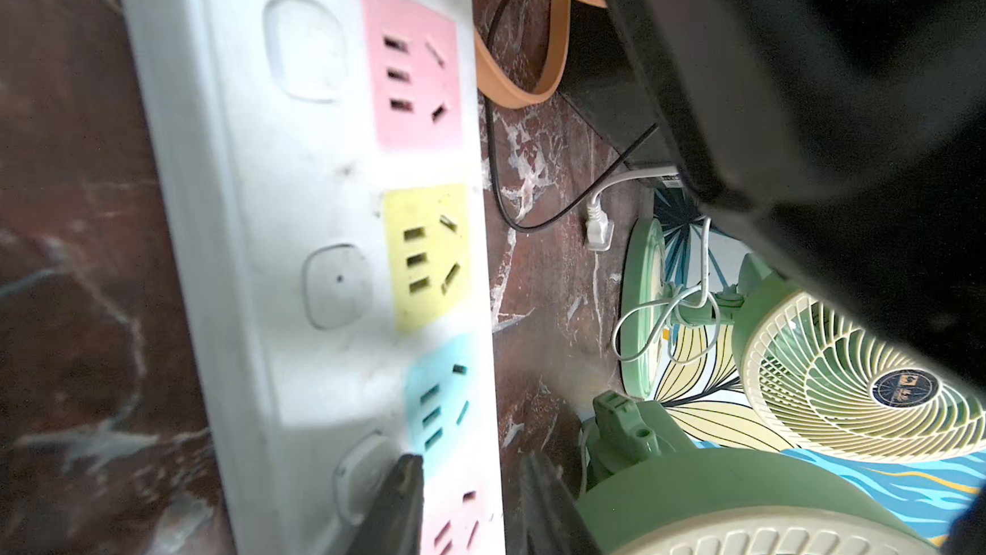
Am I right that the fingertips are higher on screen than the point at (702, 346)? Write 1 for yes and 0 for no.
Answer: 0
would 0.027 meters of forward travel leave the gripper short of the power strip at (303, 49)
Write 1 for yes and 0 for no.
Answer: 0
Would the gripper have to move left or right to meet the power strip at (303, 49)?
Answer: left
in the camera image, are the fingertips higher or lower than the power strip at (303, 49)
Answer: lower
